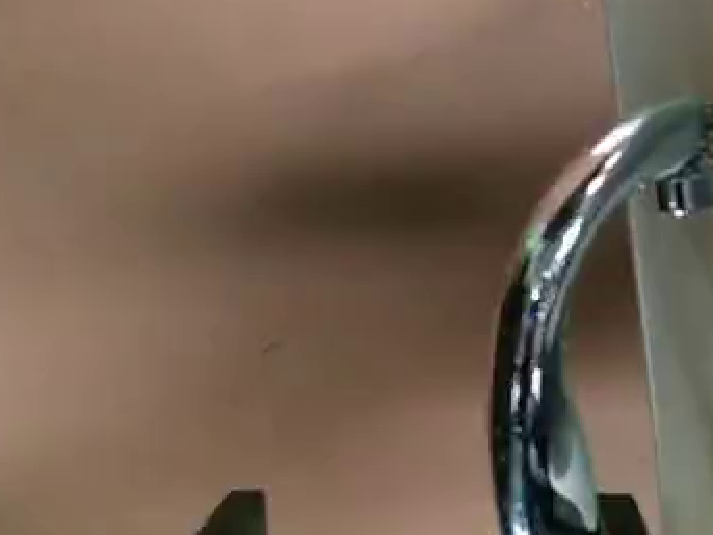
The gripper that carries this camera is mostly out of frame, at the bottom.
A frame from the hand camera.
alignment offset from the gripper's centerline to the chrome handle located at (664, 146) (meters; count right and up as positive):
+0.044, +0.073
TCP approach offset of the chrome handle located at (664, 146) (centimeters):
0.7
